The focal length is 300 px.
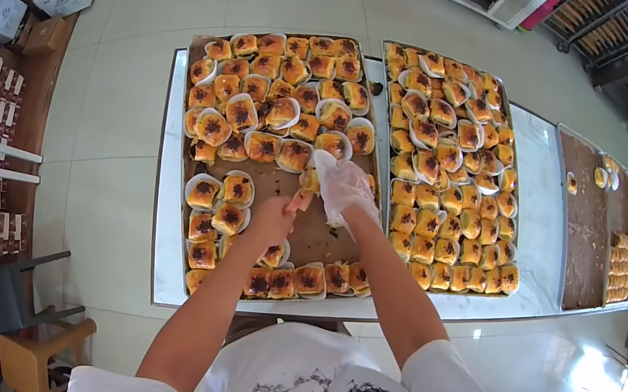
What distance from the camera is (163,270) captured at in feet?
1.803

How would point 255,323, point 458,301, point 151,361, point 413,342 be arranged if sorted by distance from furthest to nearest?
point 255,323, point 458,301, point 413,342, point 151,361

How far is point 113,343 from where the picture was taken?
3.930 ft

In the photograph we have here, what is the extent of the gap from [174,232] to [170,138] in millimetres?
206

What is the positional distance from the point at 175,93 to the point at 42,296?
5.095ft

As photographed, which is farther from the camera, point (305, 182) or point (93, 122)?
point (93, 122)

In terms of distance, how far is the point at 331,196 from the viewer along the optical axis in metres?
0.517

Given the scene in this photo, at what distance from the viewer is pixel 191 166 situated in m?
0.586

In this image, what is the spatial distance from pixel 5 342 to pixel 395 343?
4.682ft

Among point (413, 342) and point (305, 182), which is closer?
point (413, 342)

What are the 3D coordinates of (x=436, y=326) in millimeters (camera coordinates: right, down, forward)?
(168, 158, 350)

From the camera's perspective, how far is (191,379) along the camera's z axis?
29.2cm

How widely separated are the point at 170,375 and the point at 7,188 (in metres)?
1.935

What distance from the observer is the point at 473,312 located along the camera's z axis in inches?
25.11

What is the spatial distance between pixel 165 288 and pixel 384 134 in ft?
1.881

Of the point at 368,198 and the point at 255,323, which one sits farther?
the point at 255,323

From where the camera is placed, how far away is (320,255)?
1.991 ft

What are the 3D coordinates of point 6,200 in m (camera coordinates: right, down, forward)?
(-1.819, -0.094, 1.136)

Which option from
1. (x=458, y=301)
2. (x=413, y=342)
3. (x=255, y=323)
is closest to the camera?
(x=413, y=342)

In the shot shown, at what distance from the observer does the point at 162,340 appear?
30.2 centimetres

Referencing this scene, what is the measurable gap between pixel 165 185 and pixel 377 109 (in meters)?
0.500

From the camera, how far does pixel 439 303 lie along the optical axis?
2.112 ft

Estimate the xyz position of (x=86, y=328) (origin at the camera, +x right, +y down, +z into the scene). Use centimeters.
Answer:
(-114.4, 64.2, 110.9)
